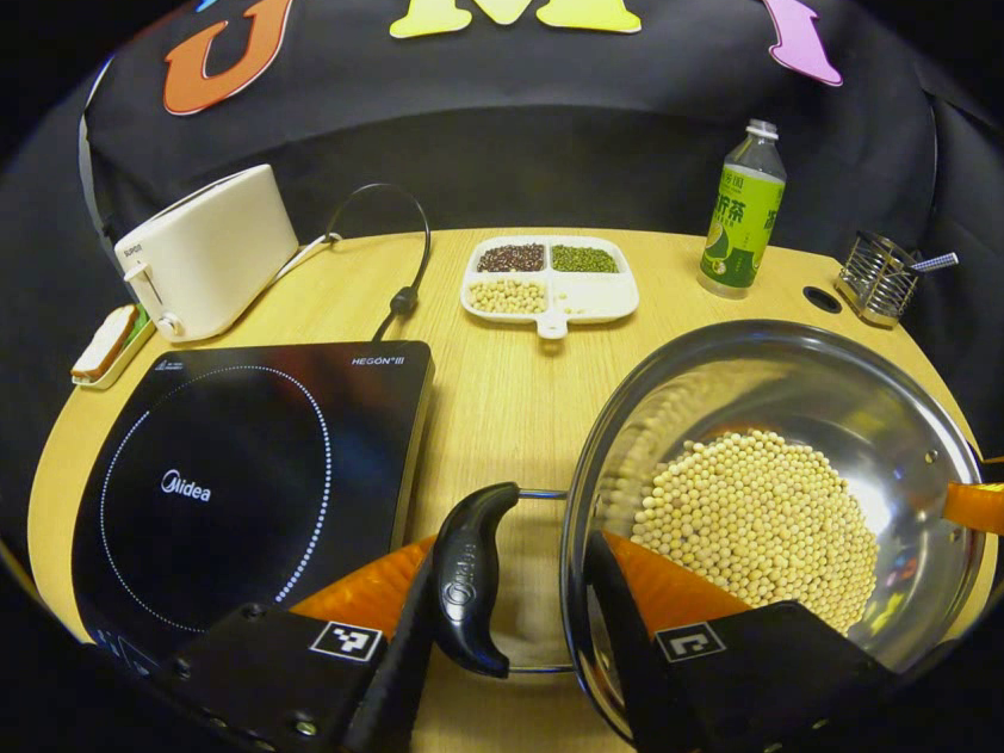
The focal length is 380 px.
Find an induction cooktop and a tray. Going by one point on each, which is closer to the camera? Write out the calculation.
Induction cooktop: at (251, 479), depth ≈ 14.5 cm
Tray: at (589, 297), depth ≈ 30.9 cm
Comparison: 14.5 < 30.9
Answer: induction cooktop
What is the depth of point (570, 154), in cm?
42.6
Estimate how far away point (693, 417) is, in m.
0.20
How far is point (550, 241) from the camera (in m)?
0.38
